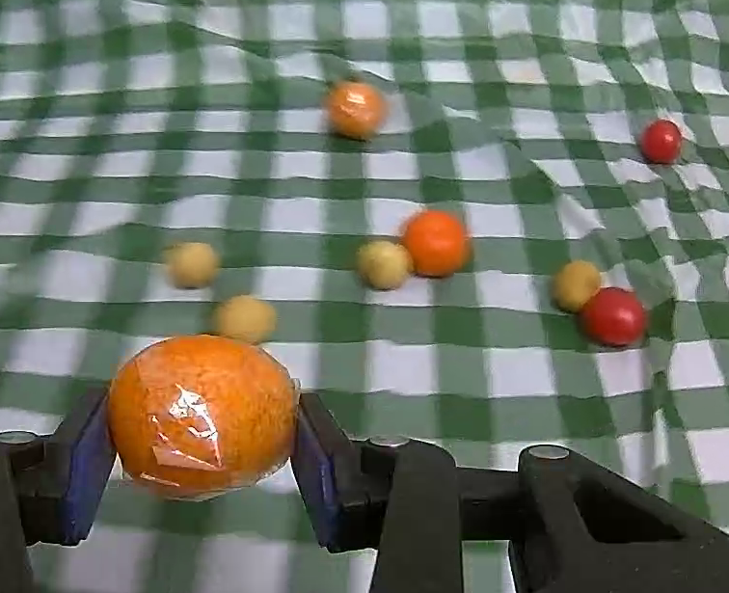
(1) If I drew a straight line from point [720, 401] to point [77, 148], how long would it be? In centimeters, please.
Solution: 44.7 centimeters.
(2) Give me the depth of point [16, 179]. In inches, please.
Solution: 17.8 inches.
